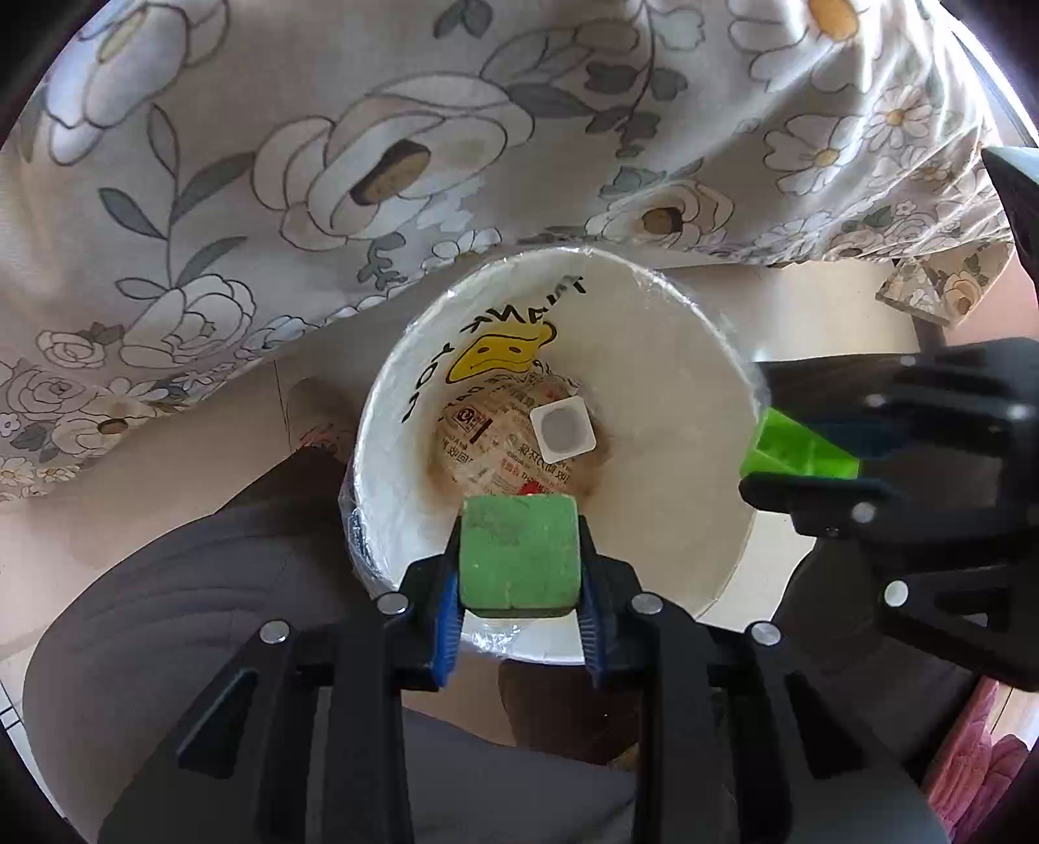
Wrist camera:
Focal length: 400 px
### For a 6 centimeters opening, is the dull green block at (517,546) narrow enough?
yes

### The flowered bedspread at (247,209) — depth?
7.9 centimeters

